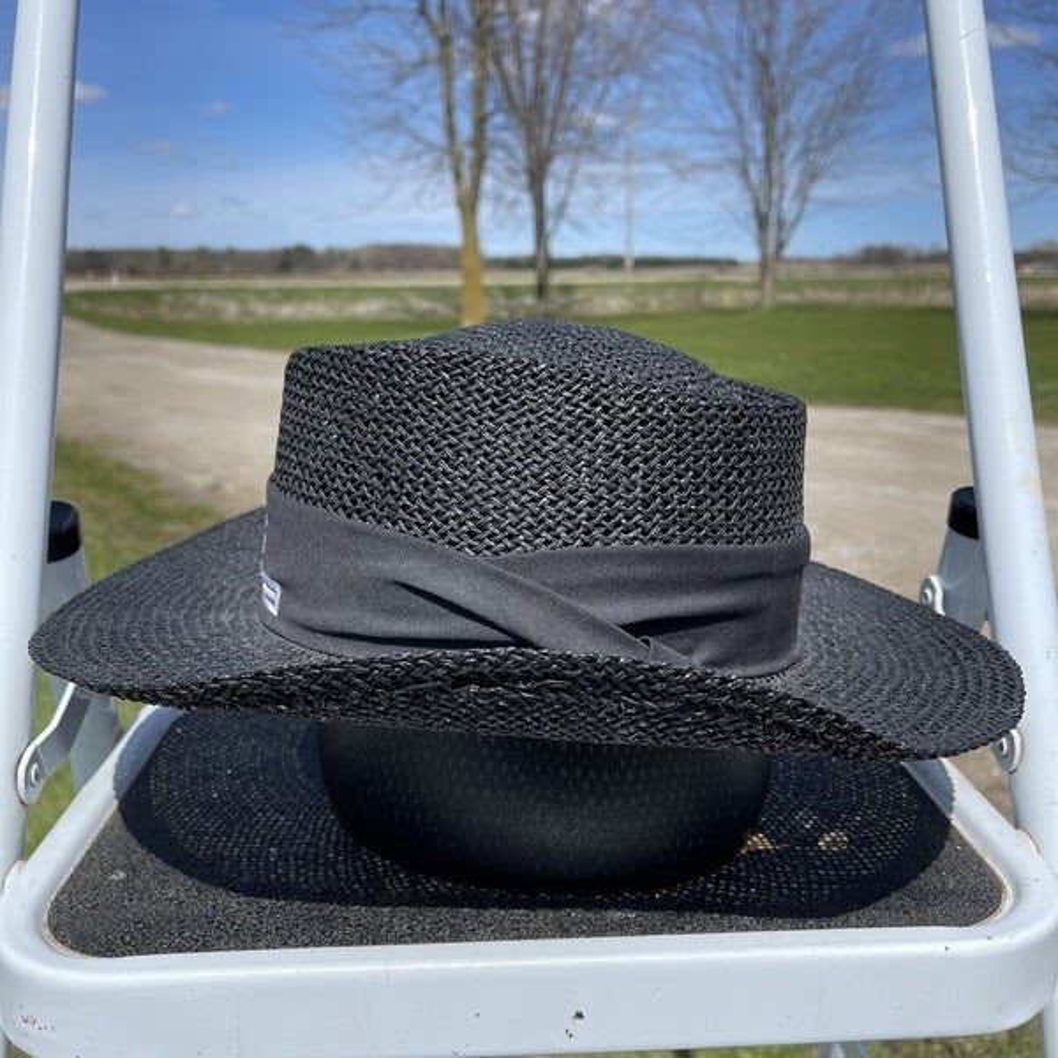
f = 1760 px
range to the black straw hat located at (538, 568): 22.6 inches
